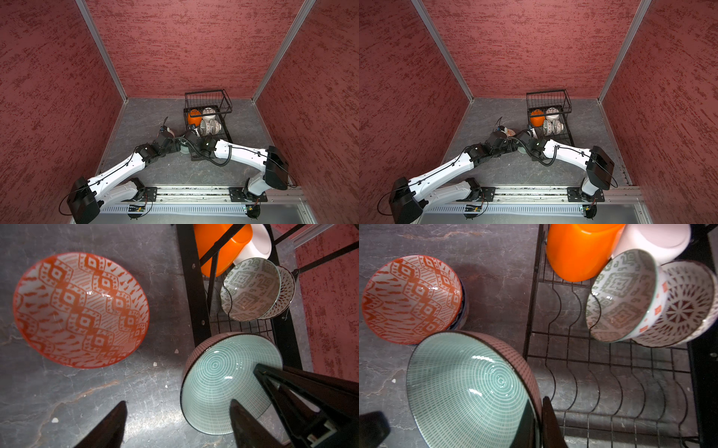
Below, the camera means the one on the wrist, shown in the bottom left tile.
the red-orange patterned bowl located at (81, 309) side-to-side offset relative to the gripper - left 0.124 m
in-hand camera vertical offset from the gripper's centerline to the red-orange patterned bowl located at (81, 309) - up 0.041 m
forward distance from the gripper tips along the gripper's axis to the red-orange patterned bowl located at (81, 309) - 0.102 m
